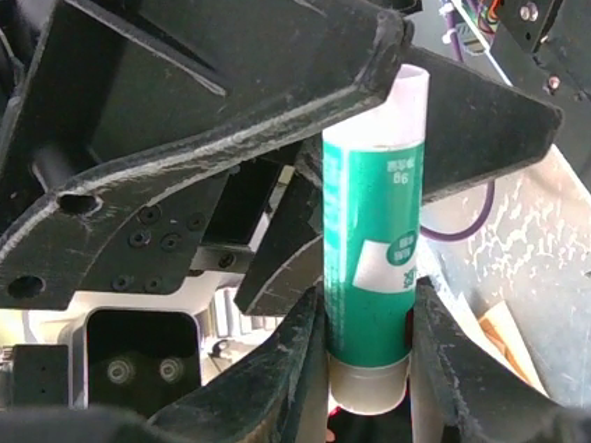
* **the spot at pixel x=49, y=48 depth value:** 14 centimetres.
* **the green glue stick near x=373, y=222 depth value:** 11 centimetres.
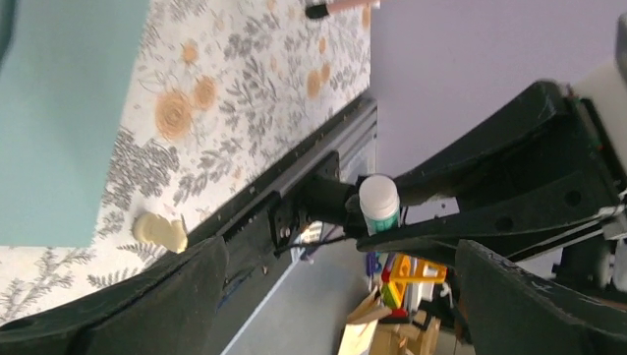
* **the spot at pixel x=343, y=109 depth value:** 72 centimetres.
* **the spot at pixel x=535, y=137 depth value:** 20 centimetres.
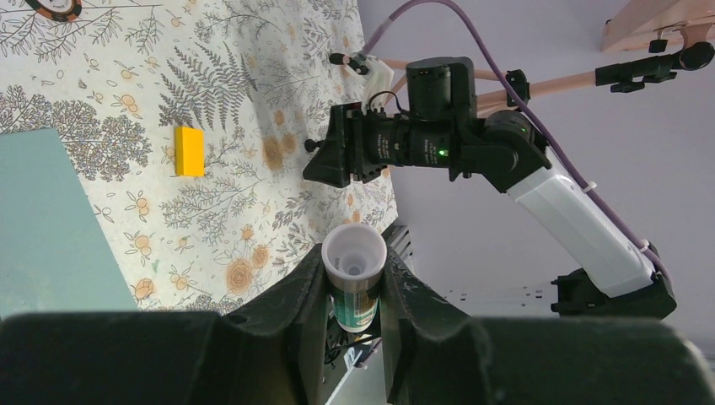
* **the small white-topped tube near x=354, y=257 depth value:** 12 centimetres.
* **the spot at pixel x=298, y=323 depth value:** 7 centimetres.
